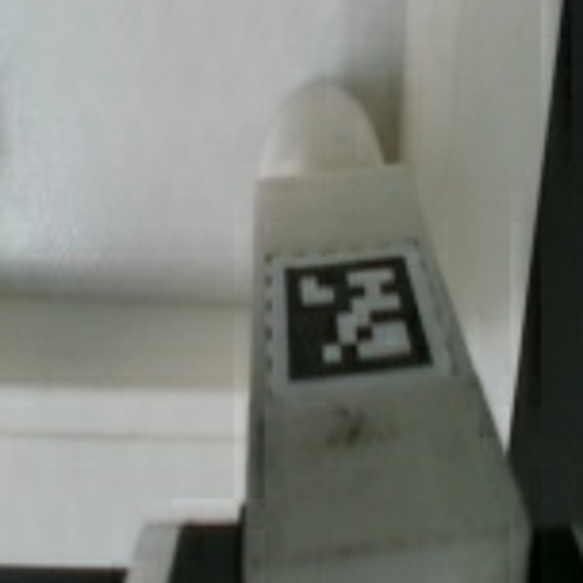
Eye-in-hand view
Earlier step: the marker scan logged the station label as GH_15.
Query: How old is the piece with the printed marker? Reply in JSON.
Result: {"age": null, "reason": "can't be told from the photo"}
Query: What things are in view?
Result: A pale tapered piece with a rounded tip and a black-and-white square marker, pale surfaces behind it, and dark parts at the right and bottom edges.
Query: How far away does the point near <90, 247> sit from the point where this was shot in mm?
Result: about 159mm
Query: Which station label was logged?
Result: GH_15
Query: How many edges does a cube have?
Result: Twelve edges
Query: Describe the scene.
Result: A blurry close-up shows a pale, tapered piece rising from the bottom of the view, with a black-and-white square marker stuck on it and a dark smudge below the marker. Behind it are plain whitish surfaces, and dark areas line the right and bottom edges.
